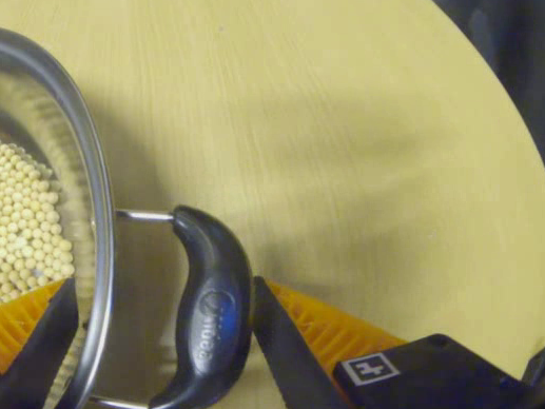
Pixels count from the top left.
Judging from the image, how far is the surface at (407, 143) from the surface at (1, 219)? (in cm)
Somewhere around 25.6 cm.
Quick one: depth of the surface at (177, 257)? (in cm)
16.3 cm or so.
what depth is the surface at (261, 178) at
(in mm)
I'd say 186 mm.
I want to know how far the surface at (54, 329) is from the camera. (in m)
Roughly 0.098 m from the viewpoint.
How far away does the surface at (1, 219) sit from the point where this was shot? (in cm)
It's roughly 14.2 cm from the lens.
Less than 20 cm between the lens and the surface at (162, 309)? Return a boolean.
true
